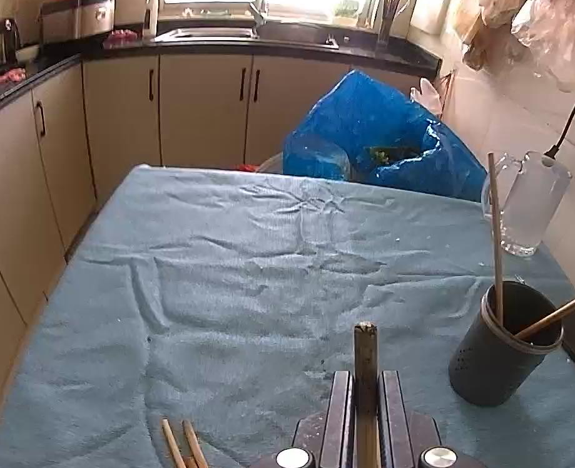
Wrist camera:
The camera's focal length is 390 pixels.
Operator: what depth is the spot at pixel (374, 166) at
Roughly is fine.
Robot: 35 inches
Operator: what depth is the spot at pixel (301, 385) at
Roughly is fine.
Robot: 13 inches
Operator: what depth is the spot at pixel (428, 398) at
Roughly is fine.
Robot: 12 inches
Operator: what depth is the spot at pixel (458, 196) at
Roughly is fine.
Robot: 29 inches
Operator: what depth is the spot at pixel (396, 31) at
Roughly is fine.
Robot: 66 inches
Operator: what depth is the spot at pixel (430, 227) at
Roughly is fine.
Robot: 22 inches
